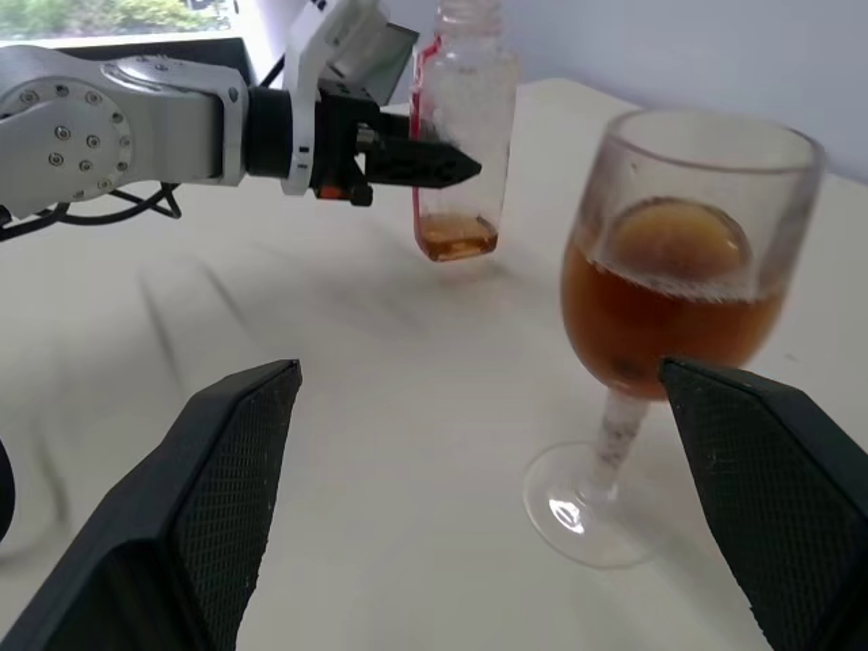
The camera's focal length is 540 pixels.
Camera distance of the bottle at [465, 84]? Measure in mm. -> It's roughly 324 millimetres from the lens.
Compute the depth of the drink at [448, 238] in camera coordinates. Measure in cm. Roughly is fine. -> Approximately 39 centimetres.
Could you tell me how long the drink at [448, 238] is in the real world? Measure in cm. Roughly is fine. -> I'd guess 6 centimetres.
